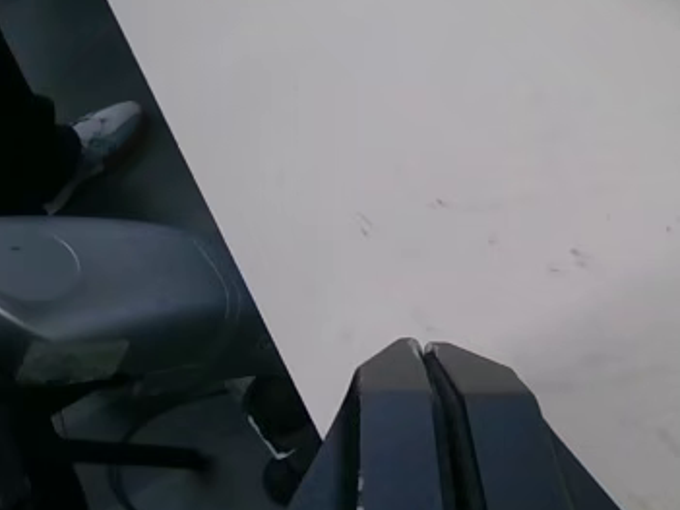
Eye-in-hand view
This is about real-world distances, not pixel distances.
The straight-line distance between point x=274, y=322 and point x=221, y=212 is 4 cm.
Of the two, point x=221, y=212 and point x=374, y=317, the farther is point x=221, y=212.
Relative to the camera, point x=274, y=322 sits at a depth of 19 cm.
